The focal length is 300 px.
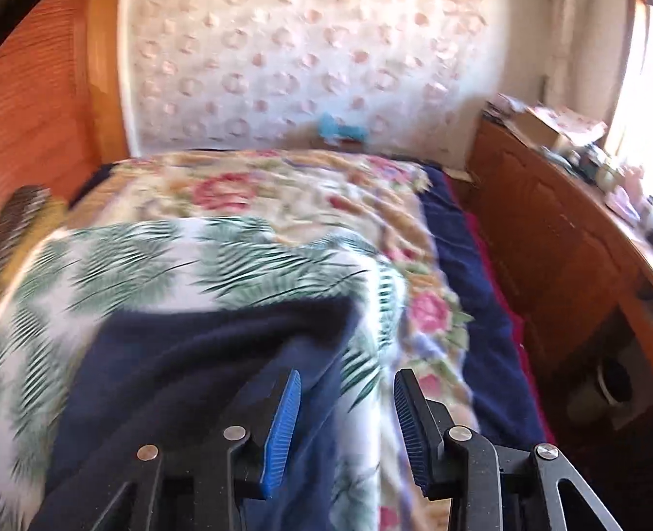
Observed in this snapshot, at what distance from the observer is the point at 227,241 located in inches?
13.71

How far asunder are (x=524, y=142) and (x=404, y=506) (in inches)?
61.13

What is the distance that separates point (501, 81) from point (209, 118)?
6.155 feet

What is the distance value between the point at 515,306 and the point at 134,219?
1596mm

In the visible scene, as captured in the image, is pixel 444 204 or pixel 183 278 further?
pixel 444 204

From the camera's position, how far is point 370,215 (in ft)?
2.88

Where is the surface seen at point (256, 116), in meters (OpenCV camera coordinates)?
(-0.446, -0.951, 1.701)

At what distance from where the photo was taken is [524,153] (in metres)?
1.16

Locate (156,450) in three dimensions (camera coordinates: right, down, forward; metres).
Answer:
(-0.050, 0.051, 0.064)

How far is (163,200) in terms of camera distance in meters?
0.92

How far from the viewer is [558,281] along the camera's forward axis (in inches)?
36.27

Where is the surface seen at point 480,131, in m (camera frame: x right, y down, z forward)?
(0.951, -0.894, 1.602)

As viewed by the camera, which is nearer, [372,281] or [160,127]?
[372,281]

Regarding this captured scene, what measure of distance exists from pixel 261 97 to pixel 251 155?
0.74 meters

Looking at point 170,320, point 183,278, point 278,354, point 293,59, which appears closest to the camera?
point 278,354

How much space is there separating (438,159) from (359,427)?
6.405ft

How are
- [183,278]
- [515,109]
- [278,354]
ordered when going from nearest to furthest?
[278,354]
[183,278]
[515,109]

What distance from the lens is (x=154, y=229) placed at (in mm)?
374

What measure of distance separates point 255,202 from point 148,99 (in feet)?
5.03

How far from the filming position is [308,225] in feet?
2.69

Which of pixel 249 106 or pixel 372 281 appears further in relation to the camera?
pixel 249 106

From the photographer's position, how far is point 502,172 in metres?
1.38

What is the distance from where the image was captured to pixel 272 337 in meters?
0.20
